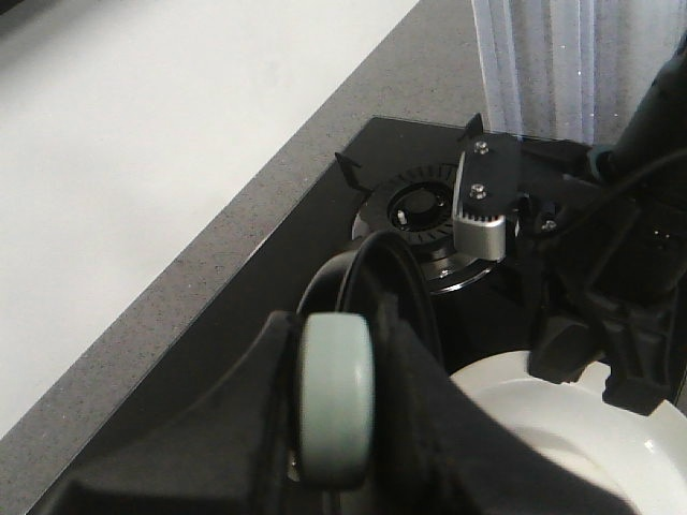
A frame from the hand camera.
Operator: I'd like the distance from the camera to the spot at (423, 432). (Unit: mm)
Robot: ~77mm
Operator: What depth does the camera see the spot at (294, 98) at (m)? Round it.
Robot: ~0.73m
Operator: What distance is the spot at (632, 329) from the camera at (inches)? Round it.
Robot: ~9in
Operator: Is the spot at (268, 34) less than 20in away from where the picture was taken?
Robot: no
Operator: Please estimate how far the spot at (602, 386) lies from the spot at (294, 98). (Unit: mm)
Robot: ~544mm
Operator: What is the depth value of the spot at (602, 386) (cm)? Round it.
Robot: ~33cm
